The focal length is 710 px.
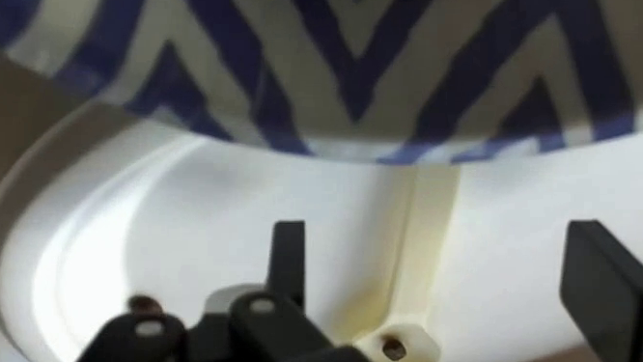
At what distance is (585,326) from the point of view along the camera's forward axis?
0.156 m

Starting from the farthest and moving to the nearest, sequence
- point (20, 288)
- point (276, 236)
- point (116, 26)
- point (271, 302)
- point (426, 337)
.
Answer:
point (426, 337) > point (20, 288) > point (276, 236) > point (271, 302) > point (116, 26)

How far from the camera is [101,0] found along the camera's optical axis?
91 mm

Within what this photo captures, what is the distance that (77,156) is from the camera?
0.143 m

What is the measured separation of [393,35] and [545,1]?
0.072 ft

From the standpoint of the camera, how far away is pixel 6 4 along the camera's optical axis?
0.083 meters

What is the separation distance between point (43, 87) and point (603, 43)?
10.2 centimetres

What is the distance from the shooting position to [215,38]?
0.327 ft

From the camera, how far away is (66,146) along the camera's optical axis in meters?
0.144

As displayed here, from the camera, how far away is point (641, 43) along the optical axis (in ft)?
0.308

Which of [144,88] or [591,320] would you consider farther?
[591,320]

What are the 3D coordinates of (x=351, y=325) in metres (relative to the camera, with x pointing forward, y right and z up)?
(0.224, 0.010, -0.046)

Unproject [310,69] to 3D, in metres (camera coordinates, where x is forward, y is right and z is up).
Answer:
(0.102, -0.002, 0.016)

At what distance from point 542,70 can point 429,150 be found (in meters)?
0.019

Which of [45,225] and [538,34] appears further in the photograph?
[45,225]

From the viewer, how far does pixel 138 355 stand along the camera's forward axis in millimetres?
106

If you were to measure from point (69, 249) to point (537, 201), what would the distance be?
116mm

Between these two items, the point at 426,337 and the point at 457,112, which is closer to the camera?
the point at 457,112

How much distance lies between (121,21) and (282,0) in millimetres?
25

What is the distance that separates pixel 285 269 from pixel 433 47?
0.180ft

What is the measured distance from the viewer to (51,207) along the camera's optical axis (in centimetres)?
15.2

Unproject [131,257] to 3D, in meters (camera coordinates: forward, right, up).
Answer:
(0.185, -0.050, -0.020)

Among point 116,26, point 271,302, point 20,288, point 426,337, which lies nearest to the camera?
point 116,26
